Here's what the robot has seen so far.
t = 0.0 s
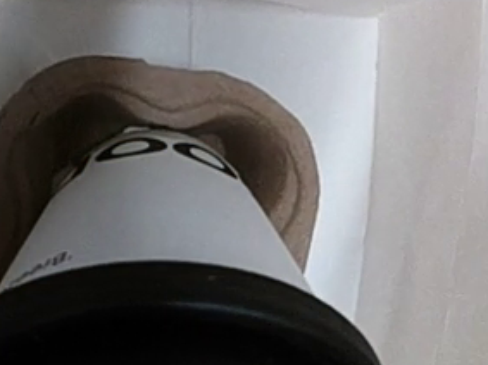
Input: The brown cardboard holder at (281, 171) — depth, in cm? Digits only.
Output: 19.5
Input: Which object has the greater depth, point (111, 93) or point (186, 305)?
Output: point (111, 93)
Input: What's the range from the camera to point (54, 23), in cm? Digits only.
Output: 19.7
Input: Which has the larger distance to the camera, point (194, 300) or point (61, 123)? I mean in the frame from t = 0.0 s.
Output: point (61, 123)
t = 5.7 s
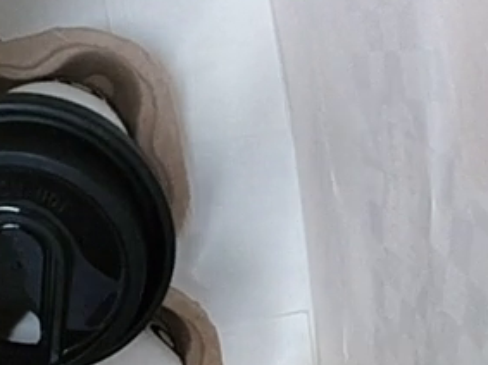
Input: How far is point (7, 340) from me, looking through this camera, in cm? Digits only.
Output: 16.3
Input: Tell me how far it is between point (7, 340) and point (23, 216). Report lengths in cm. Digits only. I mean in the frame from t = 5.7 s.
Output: 4.1
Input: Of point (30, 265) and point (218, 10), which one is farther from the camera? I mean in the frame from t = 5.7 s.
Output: point (218, 10)
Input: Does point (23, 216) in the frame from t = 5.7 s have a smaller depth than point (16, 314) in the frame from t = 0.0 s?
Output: nope
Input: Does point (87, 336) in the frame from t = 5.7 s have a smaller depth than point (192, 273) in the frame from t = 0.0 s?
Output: nope
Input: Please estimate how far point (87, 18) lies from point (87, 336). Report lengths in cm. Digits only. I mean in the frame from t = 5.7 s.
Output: 16.0
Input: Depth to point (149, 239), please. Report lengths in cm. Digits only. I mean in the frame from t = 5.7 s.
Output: 17.0
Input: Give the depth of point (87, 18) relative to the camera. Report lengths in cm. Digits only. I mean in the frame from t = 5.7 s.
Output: 26.4
